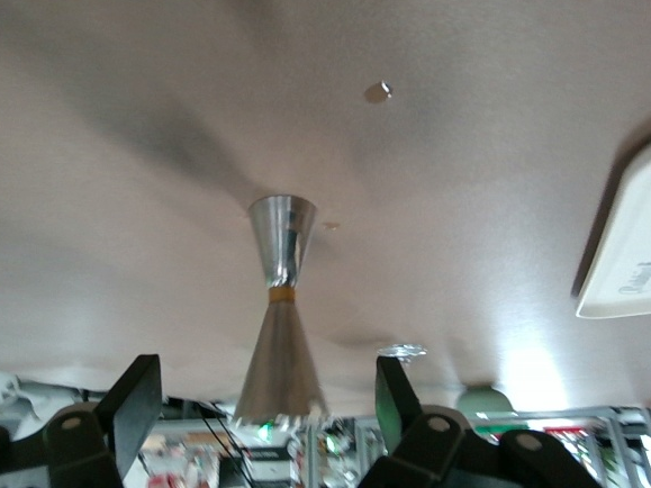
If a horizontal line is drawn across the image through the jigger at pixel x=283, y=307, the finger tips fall below it.
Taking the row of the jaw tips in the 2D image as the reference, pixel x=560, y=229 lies above it.
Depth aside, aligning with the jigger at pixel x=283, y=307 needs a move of 0.5 cm right and 1.3 cm up.
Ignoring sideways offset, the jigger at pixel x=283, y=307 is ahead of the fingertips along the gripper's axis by 6.2 cm.
